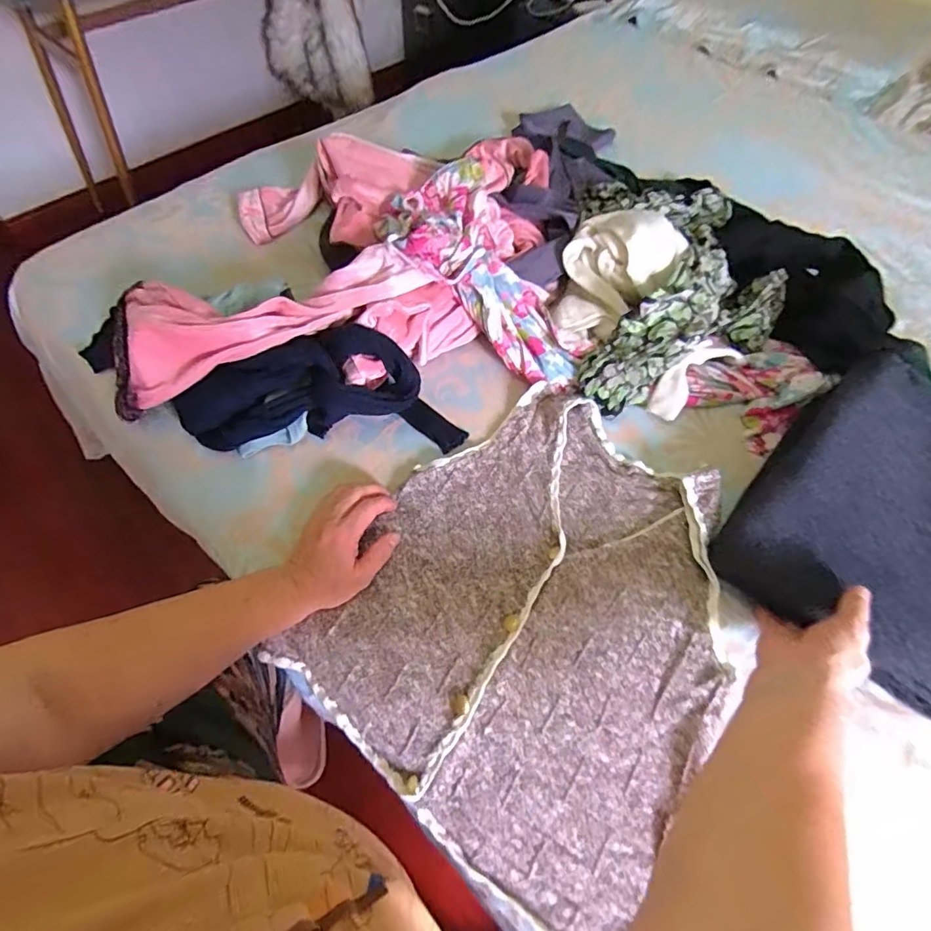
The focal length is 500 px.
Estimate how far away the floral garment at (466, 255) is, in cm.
67.6
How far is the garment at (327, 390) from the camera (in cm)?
59.4
